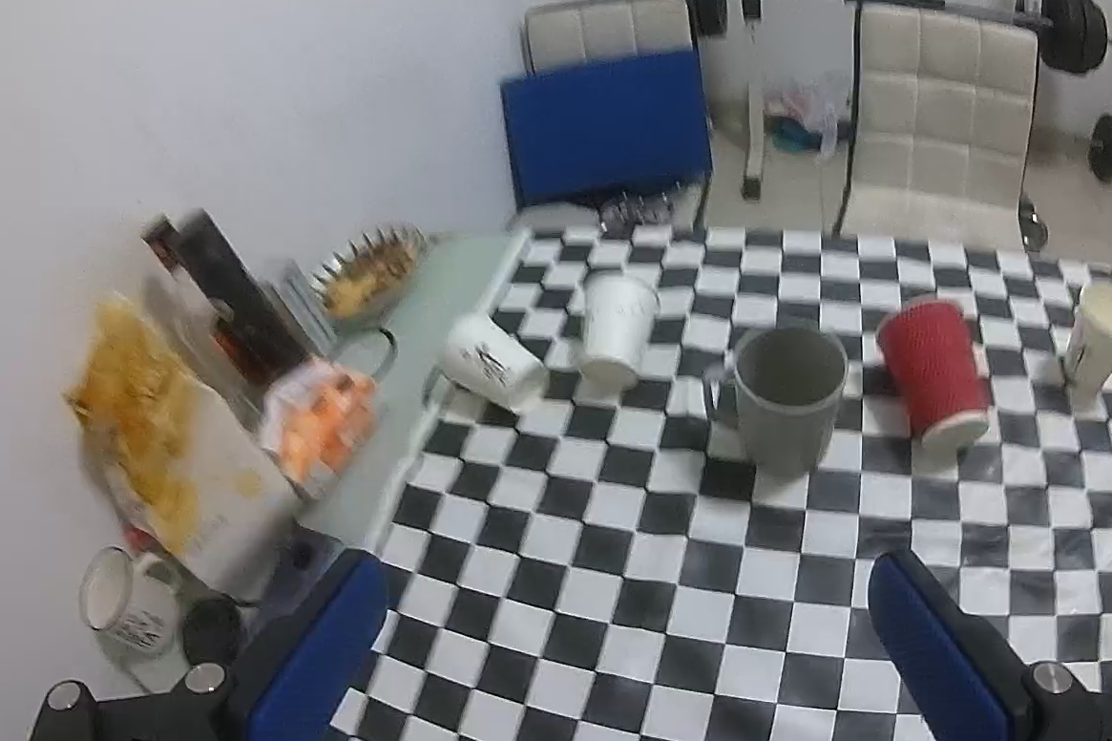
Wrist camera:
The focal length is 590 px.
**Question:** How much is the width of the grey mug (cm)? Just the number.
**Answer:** 10.1

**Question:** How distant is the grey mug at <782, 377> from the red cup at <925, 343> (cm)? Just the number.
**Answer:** 12.2

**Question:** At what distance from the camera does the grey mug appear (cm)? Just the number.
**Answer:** 44.1

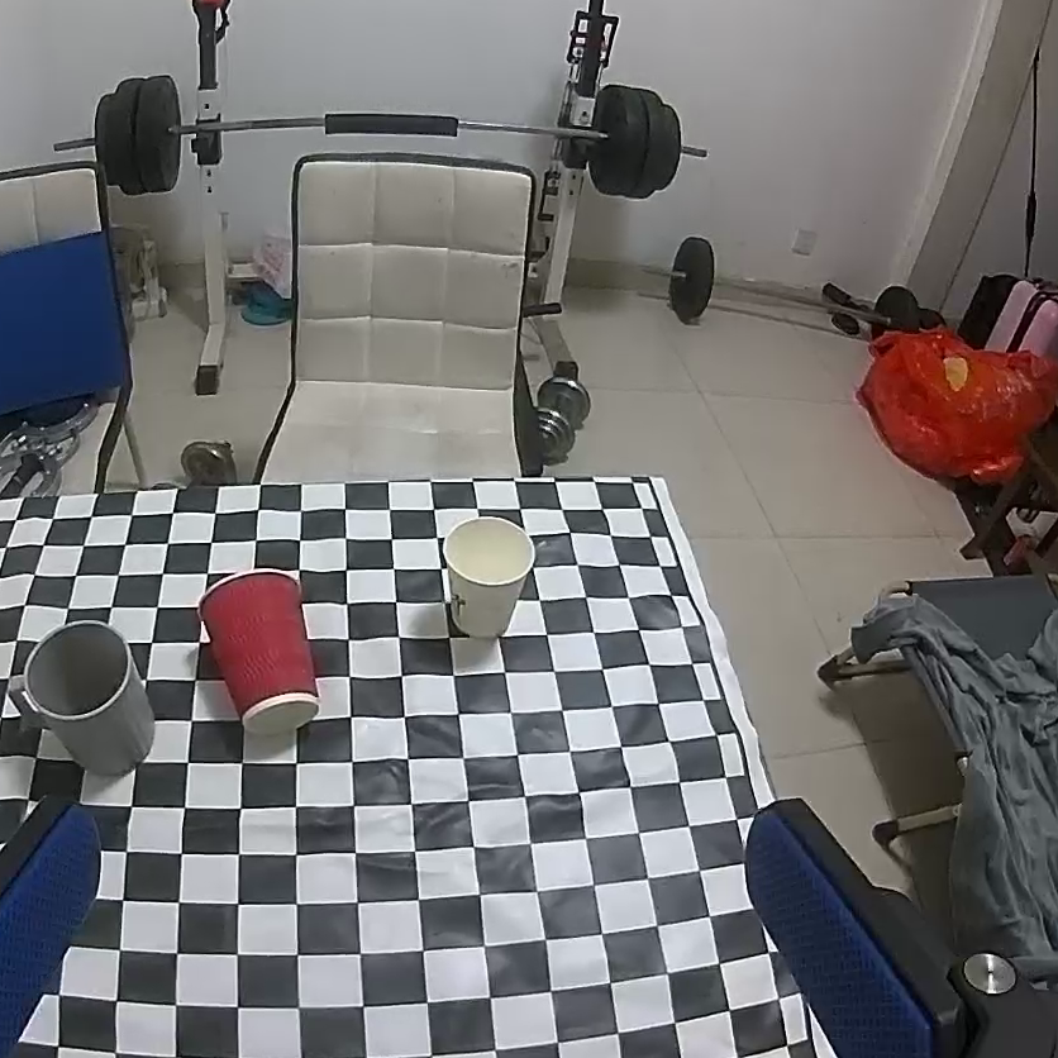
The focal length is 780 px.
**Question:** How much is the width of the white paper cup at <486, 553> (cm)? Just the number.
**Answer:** 6.3

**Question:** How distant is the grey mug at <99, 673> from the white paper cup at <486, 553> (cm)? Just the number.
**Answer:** 31.6

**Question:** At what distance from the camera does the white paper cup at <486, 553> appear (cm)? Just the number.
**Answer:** 62.0

